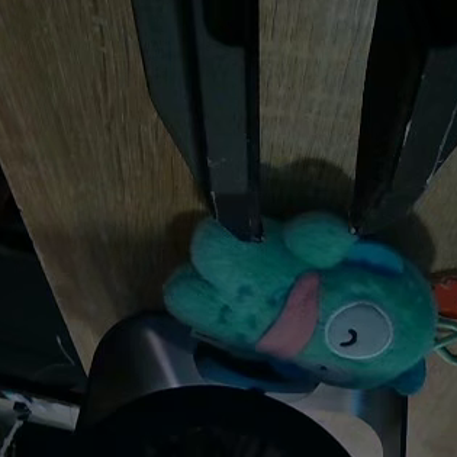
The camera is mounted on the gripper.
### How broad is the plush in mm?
91mm

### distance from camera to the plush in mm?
198mm

